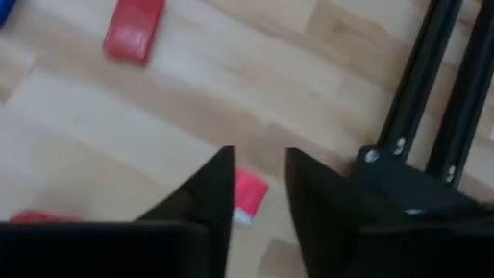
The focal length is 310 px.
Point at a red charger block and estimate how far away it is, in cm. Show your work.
Pixel: (130, 37)
Edge pixels: (113, 17), (155, 31)
Size in the image = √((155 - 113)² + (31 - 17)²) = 44 px
True size ≈ 3.5 cm
Distance from the camera = focal length × true size / size in the image = 310 × 3.5 / 44 = 24.7 cm
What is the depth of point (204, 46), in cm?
27.5
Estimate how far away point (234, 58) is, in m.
0.28
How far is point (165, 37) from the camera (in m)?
0.27
